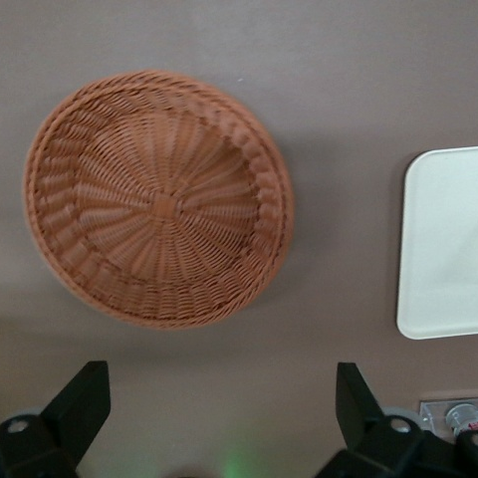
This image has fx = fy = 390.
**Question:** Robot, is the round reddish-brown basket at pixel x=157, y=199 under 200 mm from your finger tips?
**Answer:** No.

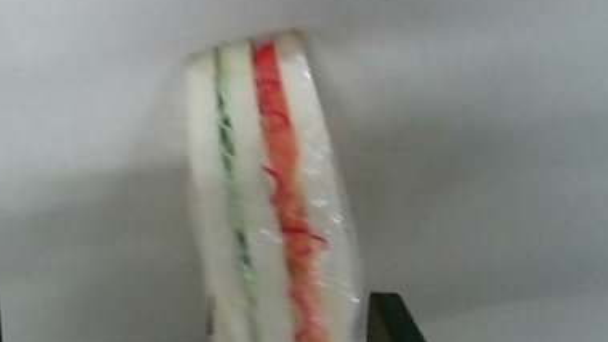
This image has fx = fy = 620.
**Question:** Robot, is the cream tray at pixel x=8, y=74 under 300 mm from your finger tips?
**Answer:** Yes.

